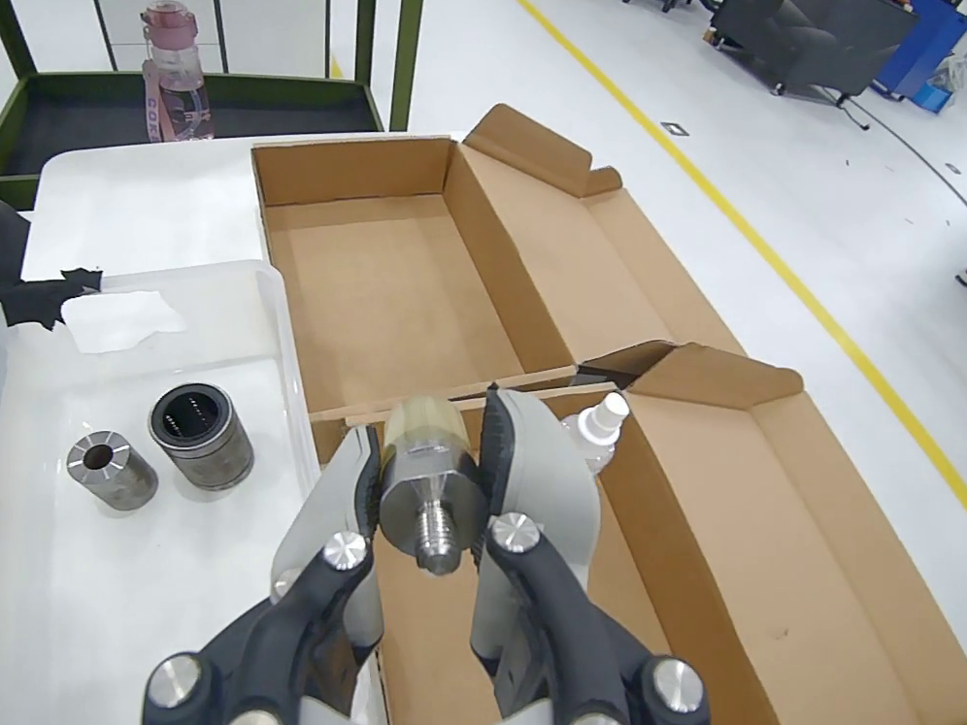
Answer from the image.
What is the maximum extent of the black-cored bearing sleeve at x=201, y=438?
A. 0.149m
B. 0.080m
B.
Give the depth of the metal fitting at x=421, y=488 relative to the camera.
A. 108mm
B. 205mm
A.
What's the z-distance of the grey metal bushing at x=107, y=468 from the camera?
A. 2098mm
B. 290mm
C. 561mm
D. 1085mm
B.
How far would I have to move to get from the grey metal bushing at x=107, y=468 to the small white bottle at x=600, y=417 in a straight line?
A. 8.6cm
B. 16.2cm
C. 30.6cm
C.
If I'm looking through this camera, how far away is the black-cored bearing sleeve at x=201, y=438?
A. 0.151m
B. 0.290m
B.
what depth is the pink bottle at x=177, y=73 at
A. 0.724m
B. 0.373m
A.
